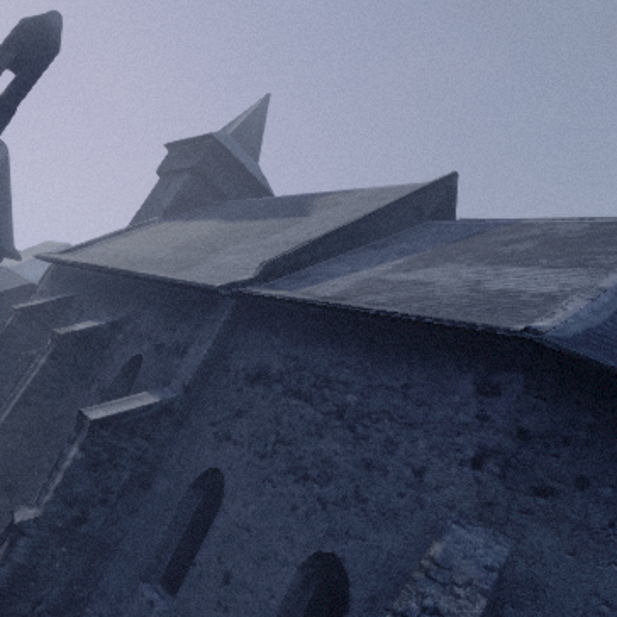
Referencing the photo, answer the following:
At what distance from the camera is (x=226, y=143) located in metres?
24.1

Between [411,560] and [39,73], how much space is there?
15849mm

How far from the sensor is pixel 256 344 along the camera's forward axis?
398 inches

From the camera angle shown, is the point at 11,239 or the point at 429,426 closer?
the point at 429,426

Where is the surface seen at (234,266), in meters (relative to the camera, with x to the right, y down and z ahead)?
(-1.68, -0.96, 12.22)

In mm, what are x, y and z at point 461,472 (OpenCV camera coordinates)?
(1753, 1865, 6353)

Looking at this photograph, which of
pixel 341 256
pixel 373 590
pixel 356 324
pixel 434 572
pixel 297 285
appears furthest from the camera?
pixel 341 256

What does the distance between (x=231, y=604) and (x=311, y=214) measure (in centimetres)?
1067

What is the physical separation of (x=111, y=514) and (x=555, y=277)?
8409 millimetres

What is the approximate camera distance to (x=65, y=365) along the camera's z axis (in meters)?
13.0

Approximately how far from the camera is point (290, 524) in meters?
7.52

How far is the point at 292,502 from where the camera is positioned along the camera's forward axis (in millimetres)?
7700

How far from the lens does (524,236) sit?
1091cm

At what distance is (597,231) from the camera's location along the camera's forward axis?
33.6ft

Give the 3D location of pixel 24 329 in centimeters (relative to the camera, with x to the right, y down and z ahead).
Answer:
(-861, 62, 1620)

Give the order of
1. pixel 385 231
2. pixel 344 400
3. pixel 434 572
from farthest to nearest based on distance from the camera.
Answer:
pixel 385 231 → pixel 344 400 → pixel 434 572

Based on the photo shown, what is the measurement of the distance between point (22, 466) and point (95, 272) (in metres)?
6.53

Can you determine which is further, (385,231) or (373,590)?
(385,231)

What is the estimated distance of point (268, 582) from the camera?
7280mm

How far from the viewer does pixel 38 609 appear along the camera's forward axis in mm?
9006

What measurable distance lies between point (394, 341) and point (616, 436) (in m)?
2.98

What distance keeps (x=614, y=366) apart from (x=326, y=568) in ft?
13.9

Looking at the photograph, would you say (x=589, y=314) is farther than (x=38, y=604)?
No
